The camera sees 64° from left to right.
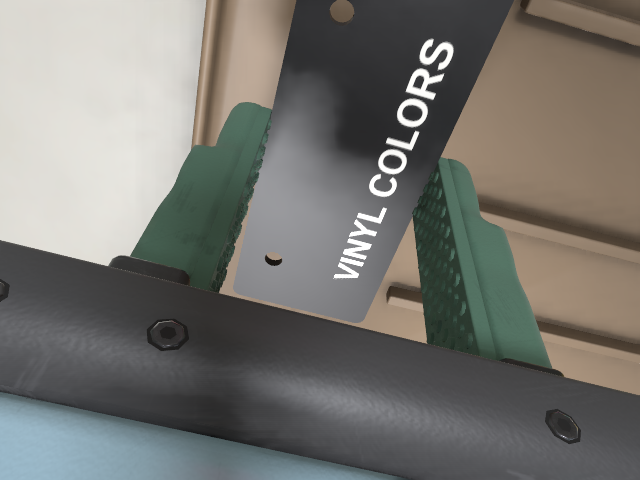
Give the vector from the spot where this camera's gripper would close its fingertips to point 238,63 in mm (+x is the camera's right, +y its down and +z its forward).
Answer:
(-37, -41, 34)

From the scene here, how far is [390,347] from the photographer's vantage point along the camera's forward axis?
6.7 centimetres

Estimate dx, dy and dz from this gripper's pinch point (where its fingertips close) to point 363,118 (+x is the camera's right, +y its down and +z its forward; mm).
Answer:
(4, -9, -14)

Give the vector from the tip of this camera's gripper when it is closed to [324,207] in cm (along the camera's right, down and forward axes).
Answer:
(-0.6, 1.3, 0.5)

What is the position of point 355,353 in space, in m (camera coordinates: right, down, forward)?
(0.005, 0.014, 0.065)

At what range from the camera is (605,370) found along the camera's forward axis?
0.889ft

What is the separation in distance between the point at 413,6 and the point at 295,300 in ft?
0.34

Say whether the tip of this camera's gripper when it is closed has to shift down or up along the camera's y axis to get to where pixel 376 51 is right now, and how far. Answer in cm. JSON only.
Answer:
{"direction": "up", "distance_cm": 2.3}

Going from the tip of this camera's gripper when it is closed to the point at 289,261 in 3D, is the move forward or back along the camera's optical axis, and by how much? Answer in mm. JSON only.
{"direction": "forward", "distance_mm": 19}

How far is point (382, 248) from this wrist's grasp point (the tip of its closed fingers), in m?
0.03

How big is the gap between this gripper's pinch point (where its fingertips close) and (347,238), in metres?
0.03

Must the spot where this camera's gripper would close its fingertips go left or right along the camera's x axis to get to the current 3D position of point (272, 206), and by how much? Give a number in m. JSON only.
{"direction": "left", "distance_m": 0.022}

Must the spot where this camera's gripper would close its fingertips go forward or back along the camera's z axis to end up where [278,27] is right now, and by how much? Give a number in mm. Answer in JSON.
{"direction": "forward", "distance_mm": 26}

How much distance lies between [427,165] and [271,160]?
4.4 centimetres

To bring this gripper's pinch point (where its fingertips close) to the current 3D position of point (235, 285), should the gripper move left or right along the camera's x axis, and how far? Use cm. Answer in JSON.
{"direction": "left", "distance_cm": 3.7}

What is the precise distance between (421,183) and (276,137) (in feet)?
0.14

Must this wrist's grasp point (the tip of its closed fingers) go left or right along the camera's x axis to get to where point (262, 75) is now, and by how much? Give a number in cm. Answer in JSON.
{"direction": "left", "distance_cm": 2.9}

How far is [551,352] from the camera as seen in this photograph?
266 millimetres

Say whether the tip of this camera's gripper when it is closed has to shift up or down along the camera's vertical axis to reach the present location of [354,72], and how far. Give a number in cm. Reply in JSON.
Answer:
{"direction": "up", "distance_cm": 1.9}

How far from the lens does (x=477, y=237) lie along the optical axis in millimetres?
117
